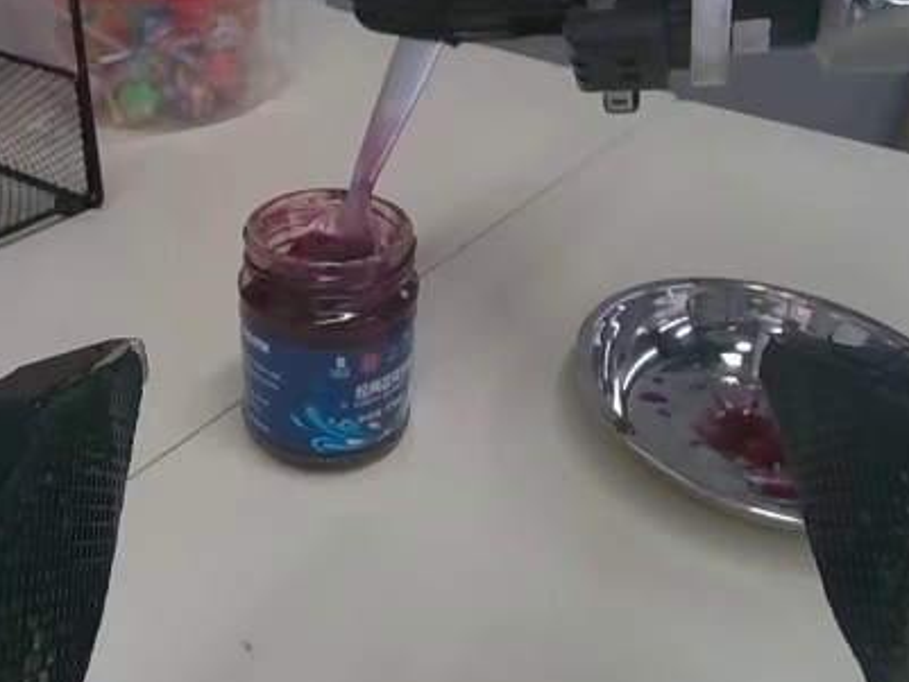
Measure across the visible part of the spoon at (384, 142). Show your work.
Real span ≈ 6.7 cm
Opposite edges: (350, 245), (419, 41)
Apparent span = √((419 - 350)² + (245 - 41)²) = 215 px
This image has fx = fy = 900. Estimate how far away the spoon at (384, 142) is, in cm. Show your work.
Distance from the camera = focal length × real span / apparent span = 900 × 6.7 / 215 = 28.0 cm
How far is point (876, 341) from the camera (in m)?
0.340
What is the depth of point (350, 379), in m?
0.277
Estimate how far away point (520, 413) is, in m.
0.330
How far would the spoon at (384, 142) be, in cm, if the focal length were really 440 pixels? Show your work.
Distance from the camera = focal length × real span / apparent span = 440 × 6.7 / 215 = 13.7 cm
